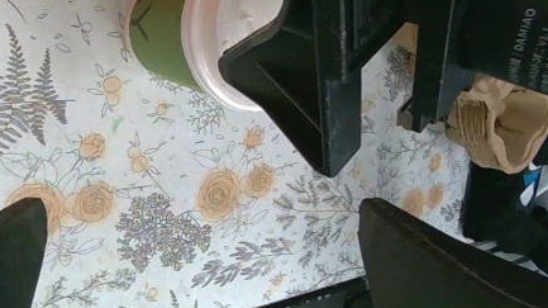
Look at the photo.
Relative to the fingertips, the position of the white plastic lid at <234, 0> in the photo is higher.
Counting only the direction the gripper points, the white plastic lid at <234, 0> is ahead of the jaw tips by 144 mm.
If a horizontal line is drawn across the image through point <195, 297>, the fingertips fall above it.
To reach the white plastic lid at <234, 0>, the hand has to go right.
